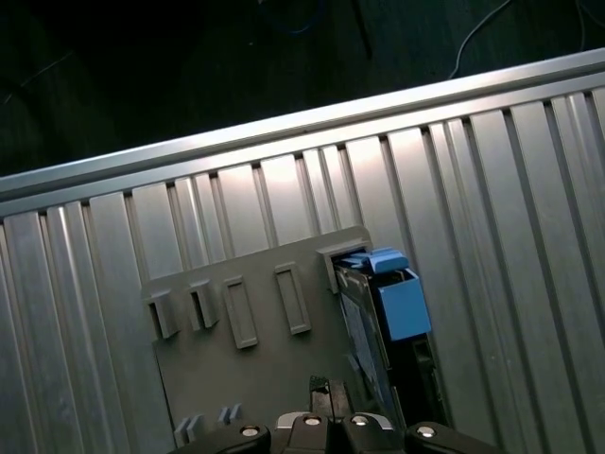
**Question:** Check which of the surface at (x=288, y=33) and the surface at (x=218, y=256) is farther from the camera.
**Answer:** The surface at (x=288, y=33).

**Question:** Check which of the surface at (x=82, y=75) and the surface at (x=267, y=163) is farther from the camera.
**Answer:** The surface at (x=82, y=75).

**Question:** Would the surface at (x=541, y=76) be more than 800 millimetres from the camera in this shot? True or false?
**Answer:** False.

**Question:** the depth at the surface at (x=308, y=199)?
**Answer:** 338 millimetres.

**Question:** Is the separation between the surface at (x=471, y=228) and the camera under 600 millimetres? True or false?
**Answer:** True.

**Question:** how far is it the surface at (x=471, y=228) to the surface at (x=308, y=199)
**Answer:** 150 millimetres.

